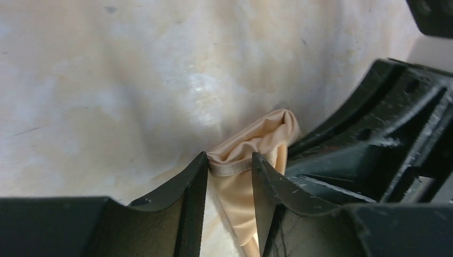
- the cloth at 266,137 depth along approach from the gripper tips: 13 mm
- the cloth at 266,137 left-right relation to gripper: right
